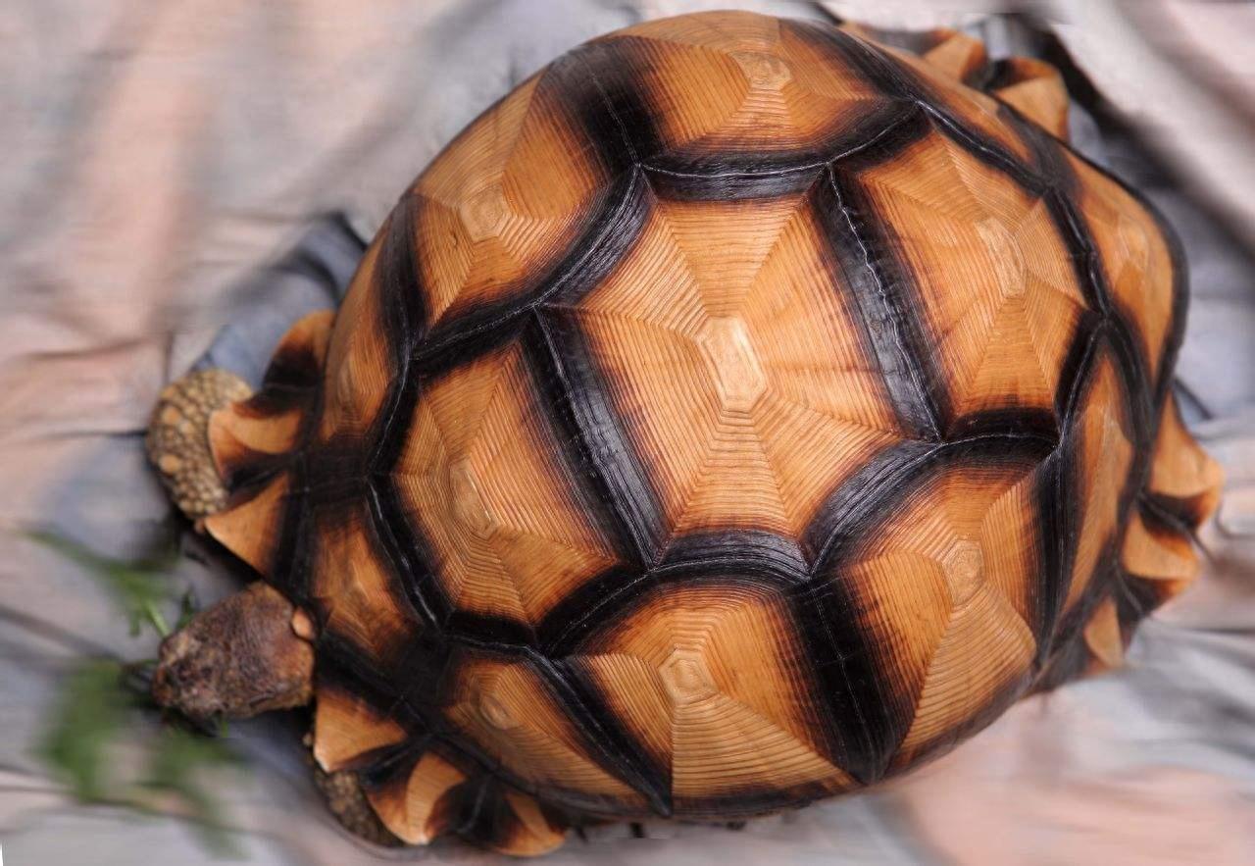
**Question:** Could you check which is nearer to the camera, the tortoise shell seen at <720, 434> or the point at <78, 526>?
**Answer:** tortoise shell seen at <720, 434>

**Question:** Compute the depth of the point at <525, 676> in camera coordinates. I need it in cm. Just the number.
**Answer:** 57.2

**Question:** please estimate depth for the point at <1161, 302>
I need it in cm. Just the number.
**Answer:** 63.3

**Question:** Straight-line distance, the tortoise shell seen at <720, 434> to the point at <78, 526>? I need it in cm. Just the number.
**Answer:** 26.5

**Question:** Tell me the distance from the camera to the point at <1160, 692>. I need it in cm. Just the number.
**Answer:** 69.3

